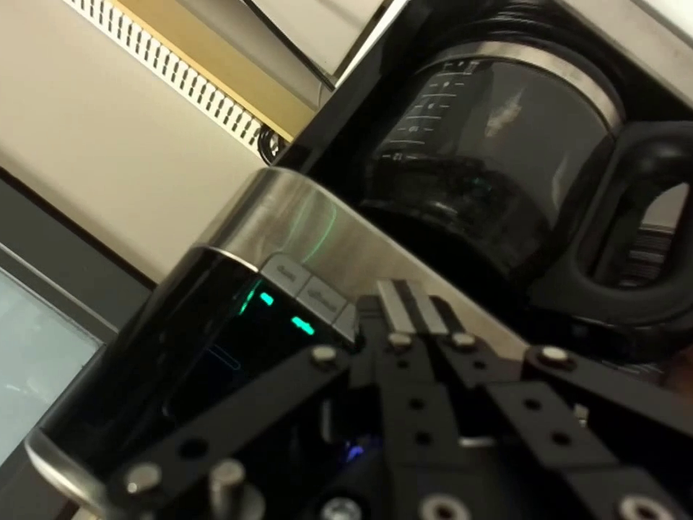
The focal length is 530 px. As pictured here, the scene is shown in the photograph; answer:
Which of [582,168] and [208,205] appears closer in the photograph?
[582,168]

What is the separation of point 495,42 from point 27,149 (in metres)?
0.482

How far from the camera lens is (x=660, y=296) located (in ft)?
0.782

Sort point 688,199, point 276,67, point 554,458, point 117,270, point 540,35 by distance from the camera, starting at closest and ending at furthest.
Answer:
point 554,458 < point 688,199 < point 540,35 < point 117,270 < point 276,67

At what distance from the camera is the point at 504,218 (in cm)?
25.9

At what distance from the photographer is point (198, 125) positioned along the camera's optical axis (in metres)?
0.618

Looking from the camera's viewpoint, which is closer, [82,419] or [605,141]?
[82,419]

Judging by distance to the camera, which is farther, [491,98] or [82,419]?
[491,98]

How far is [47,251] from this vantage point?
0.512 m

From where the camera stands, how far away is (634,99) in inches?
11.70

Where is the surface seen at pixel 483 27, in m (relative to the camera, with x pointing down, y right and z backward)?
(-0.136, 0.079, -0.319)

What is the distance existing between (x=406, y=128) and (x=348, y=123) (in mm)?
43

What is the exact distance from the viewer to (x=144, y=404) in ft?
0.547

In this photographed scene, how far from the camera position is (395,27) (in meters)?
0.338

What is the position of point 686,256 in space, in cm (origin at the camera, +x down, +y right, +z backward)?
(-0.2, 14.8, -24.5)

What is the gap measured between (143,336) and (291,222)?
0.068 metres

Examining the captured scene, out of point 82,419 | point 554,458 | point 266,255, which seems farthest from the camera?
point 266,255

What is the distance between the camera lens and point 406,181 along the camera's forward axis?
0.275 m

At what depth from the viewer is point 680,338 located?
0.780 ft

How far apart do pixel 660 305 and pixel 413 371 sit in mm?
168

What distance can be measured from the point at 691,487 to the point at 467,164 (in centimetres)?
19.1

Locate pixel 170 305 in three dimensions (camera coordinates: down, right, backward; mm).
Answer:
(17, -64, -188)

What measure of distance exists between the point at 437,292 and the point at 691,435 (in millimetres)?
104
